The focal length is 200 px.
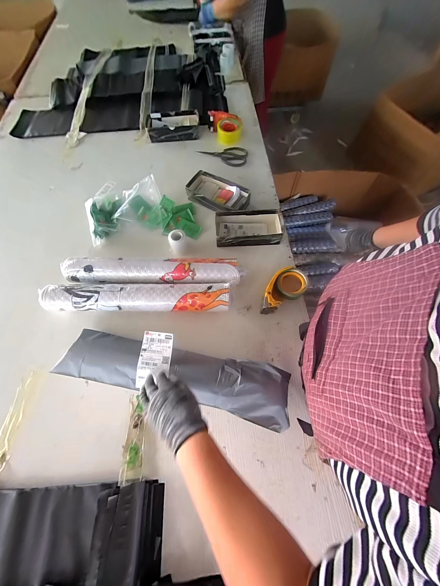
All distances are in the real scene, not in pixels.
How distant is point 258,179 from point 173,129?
45.4 centimetres

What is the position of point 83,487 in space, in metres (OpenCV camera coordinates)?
(-0.294, 0.420, 0.438)

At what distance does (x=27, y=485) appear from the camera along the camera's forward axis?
1.450 feet

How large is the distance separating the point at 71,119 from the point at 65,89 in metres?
0.228

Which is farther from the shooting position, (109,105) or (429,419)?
(109,105)

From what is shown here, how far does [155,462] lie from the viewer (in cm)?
46.2

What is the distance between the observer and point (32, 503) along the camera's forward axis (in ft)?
1.407

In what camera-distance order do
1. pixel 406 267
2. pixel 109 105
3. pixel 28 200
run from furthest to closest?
pixel 109 105
pixel 28 200
pixel 406 267

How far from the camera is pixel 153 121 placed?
95.3cm

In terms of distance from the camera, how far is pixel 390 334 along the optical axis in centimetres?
22.5

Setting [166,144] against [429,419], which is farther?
[166,144]

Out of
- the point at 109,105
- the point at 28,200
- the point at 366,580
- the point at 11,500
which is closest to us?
the point at 366,580

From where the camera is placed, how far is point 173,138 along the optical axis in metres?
0.926

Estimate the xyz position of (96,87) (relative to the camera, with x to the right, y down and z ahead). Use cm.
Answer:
(-63.8, -106.3, 105.0)

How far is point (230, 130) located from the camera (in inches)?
35.51

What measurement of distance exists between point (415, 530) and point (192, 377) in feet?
1.207

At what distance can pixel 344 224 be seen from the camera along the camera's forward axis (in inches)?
52.78

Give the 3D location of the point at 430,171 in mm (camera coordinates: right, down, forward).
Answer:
(1278, -736, 1232)

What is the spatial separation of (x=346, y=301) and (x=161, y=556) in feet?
1.978

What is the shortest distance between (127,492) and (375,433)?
0.469m

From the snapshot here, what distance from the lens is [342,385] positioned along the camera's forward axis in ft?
0.812

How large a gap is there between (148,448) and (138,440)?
2.8cm

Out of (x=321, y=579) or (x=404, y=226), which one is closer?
(x=321, y=579)
